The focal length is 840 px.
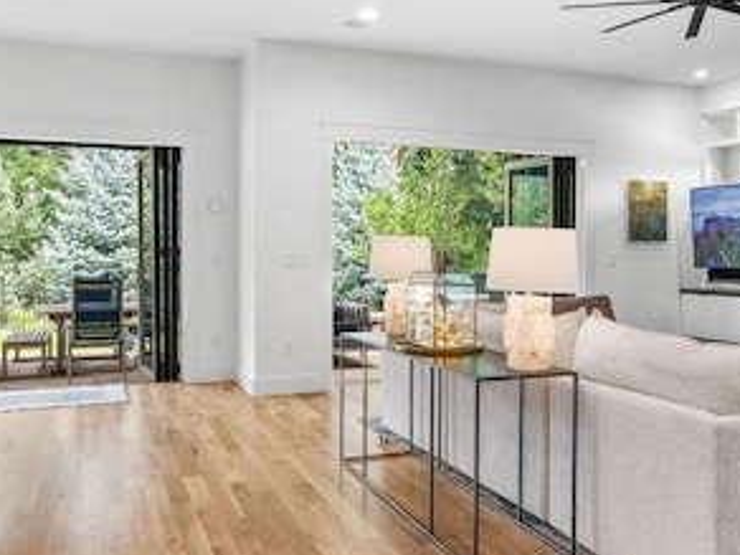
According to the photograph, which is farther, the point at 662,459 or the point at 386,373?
the point at 386,373

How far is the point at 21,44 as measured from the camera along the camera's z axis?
6.72 m

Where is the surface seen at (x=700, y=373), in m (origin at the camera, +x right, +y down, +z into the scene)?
(0.99, 0.29, 2.45)

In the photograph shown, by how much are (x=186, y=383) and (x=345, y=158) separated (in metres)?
6.23

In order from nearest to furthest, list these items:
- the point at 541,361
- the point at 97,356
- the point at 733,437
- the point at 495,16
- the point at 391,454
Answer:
the point at 733,437 < the point at 541,361 < the point at 391,454 < the point at 495,16 < the point at 97,356

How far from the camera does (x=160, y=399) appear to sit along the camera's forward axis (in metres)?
6.43

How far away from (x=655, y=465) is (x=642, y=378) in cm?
29

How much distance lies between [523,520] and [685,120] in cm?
589

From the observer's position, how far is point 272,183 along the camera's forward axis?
6.61m

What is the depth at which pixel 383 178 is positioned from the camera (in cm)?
1293

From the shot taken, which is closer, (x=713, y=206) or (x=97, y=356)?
(x=713, y=206)

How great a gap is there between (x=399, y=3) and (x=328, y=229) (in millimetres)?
1908

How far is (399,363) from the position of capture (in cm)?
465

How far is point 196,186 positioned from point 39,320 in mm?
7469

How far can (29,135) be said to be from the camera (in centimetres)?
672

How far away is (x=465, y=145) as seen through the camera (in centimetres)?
733

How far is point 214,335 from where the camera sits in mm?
7273

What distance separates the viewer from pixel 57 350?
844 centimetres

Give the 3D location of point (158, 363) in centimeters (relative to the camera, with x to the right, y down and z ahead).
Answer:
(-180, 74, 741)

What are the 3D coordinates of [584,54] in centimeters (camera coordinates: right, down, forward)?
(179, -186, 689)

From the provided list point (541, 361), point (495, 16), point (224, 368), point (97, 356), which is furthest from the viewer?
point (97, 356)

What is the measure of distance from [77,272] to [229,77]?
605 cm

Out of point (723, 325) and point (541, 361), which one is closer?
point (541, 361)
